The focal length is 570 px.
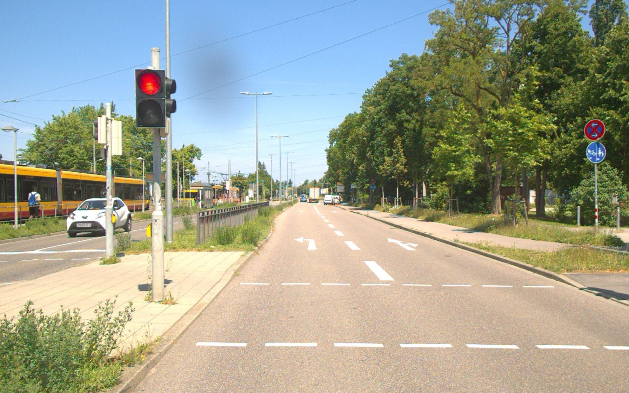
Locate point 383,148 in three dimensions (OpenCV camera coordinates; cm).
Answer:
(726, -478, 5926)

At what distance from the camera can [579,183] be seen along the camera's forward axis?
30778 mm

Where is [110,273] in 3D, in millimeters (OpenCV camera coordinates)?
(-3735, 1348, 10411)

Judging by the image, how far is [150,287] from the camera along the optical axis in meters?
8.89

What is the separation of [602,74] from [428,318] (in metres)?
27.9

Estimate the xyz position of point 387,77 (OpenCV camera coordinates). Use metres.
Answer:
(8.06, -12.67, 62.87)

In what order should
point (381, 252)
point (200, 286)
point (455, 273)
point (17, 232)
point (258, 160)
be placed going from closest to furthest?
point (200, 286)
point (455, 273)
point (381, 252)
point (17, 232)
point (258, 160)

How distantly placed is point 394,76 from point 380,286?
55.5 meters

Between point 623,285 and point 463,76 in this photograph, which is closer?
point 623,285

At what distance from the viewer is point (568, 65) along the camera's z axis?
36.9 metres

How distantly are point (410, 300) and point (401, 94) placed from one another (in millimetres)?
53546

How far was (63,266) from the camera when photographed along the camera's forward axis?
13.0 metres

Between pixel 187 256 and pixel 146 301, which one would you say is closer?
pixel 146 301

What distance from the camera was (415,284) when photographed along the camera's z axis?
978cm

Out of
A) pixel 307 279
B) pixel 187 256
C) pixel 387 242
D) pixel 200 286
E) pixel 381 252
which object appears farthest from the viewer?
pixel 387 242

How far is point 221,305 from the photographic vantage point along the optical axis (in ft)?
25.7

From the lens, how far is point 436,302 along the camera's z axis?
27.2 ft

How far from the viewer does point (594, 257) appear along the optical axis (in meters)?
11.7

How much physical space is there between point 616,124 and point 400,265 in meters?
21.1

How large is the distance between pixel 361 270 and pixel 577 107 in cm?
2749

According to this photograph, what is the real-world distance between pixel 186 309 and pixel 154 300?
631 mm

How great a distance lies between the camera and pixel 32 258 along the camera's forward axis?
1525 centimetres

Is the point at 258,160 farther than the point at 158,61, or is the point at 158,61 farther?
the point at 258,160
